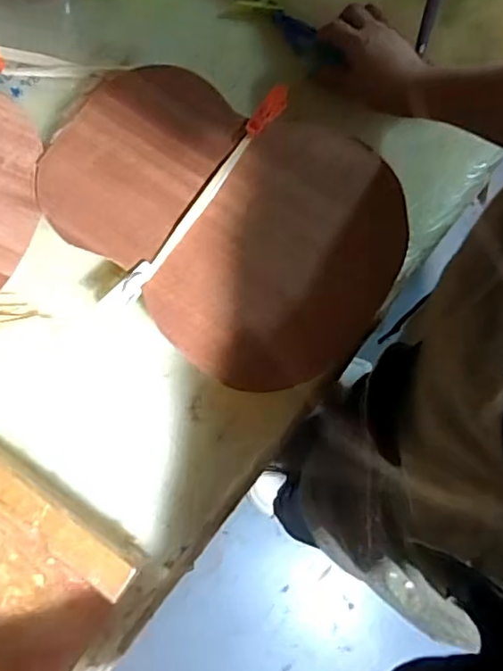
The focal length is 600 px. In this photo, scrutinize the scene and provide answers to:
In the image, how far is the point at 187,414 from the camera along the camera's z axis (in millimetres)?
546

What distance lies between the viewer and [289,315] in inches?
20.49

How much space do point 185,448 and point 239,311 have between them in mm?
134

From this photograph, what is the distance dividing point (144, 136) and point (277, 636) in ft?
3.520

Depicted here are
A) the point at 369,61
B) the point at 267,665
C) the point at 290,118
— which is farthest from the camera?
the point at 267,665

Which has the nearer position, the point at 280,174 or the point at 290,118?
the point at 280,174

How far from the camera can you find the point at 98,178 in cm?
53.5

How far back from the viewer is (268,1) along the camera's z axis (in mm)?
641

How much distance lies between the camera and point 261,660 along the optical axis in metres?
1.218

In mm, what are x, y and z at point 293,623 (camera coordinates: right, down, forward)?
(88, 595, 1259)

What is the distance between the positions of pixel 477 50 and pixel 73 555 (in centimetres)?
64.0

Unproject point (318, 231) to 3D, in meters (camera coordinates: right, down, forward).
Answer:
(0.060, -0.093, 0.533)

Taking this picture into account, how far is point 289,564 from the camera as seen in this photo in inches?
51.13

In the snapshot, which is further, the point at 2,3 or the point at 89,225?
the point at 2,3

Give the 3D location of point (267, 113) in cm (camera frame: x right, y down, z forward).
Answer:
(1.5, -20.3, 54.1)

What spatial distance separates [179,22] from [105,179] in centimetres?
23.0

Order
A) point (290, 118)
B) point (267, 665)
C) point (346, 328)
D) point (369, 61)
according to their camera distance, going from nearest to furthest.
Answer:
point (346, 328) < point (369, 61) < point (290, 118) < point (267, 665)

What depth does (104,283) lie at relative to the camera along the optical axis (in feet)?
1.893

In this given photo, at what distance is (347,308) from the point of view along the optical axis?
52.1 centimetres

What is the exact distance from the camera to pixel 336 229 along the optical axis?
53.2 cm

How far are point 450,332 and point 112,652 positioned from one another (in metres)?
0.413

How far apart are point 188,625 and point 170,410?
33.63 inches

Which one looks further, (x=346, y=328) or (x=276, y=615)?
(x=276, y=615)
